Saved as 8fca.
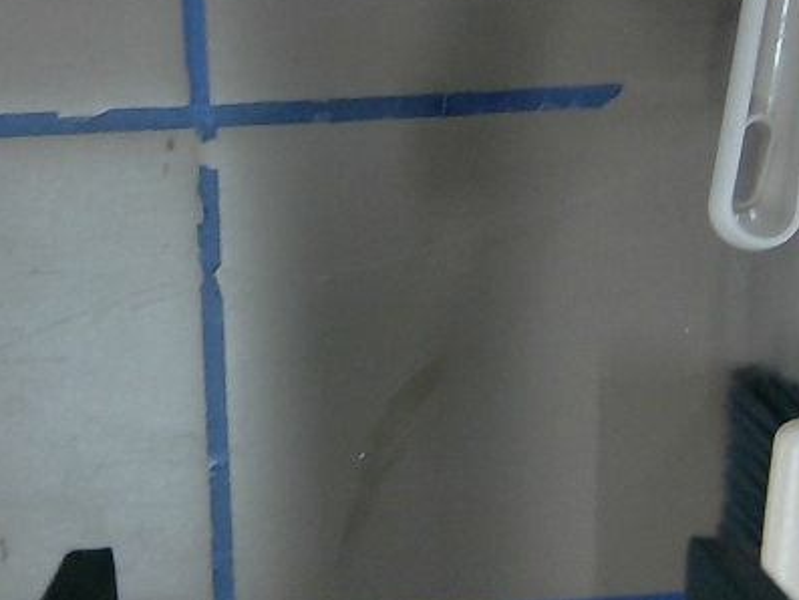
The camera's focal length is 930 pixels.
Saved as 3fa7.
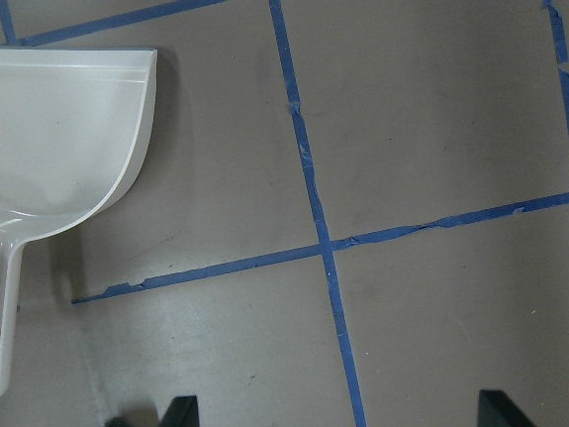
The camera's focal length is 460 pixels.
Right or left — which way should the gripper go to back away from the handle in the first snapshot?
left

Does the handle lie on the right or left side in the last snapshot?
left

